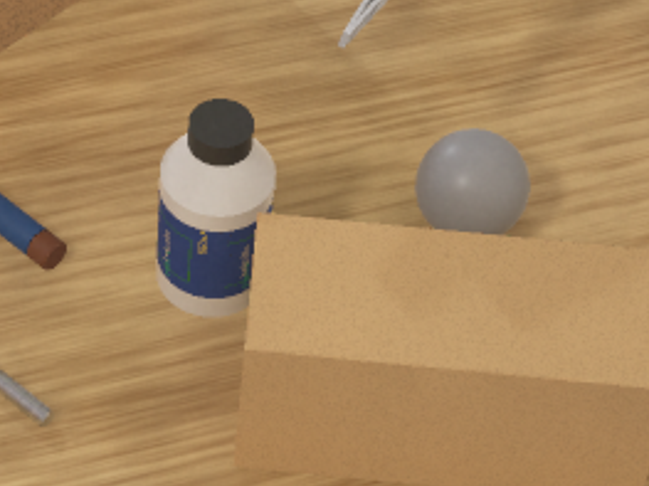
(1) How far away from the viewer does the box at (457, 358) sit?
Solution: 955 millimetres
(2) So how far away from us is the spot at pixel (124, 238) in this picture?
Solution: 1102 millimetres
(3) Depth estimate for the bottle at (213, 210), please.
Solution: 1015 millimetres
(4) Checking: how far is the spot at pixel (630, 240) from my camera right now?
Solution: 1128 millimetres
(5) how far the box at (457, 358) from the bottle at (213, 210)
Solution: 140 millimetres
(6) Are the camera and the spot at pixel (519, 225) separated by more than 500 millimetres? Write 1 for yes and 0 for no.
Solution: 1
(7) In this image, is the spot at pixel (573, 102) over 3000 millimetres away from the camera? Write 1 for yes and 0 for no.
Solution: 0
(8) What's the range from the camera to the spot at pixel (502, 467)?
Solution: 1009 millimetres
